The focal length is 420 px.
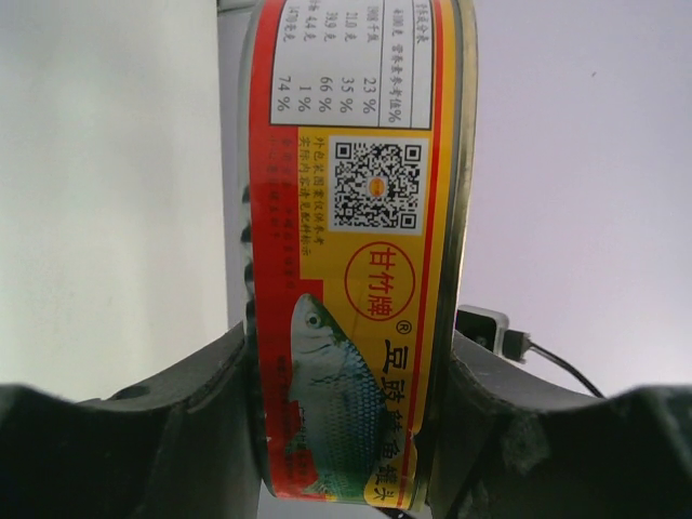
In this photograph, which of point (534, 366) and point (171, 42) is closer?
point (171, 42)

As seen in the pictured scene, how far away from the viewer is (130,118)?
1.551 feet

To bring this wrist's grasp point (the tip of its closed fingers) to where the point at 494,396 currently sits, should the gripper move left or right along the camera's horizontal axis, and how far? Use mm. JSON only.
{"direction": "right", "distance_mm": 26}

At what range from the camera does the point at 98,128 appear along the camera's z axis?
42.9 cm

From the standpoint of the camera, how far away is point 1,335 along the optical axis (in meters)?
0.33

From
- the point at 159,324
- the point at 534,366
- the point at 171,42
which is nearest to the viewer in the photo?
the point at 159,324

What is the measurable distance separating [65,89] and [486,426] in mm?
475

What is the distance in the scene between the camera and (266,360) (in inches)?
3.50

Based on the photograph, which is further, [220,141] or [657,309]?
[220,141]

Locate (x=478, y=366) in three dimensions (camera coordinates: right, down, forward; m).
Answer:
(0.027, 0.022, 0.088)

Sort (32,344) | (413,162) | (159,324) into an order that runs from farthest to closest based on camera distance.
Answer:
(159,324) → (32,344) → (413,162)

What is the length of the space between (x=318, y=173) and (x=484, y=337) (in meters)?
0.27

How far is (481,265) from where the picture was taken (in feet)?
2.08

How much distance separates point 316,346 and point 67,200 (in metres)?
0.40

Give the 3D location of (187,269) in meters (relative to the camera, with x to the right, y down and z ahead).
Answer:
(-0.220, 0.013, 0.572)

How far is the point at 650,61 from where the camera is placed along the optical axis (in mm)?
560

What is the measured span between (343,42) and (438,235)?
1.58 inches

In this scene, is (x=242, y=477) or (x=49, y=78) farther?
(x=49, y=78)

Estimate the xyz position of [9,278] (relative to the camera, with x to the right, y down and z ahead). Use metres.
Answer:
(-0.274, 0.015, 0.335)

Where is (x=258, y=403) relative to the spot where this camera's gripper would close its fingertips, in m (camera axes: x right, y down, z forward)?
(-0.018, 0.013, -0.056)

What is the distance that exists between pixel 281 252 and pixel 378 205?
0.02 meters

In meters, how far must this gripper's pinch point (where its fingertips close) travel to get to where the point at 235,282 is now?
0.58

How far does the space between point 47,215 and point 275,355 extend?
0.38 metres

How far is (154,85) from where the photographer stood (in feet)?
1.69

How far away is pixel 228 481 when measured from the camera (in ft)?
0.27

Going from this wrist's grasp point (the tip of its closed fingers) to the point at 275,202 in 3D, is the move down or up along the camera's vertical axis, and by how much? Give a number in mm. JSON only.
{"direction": "up", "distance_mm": 29}

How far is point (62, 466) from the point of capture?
4.0 centimetres
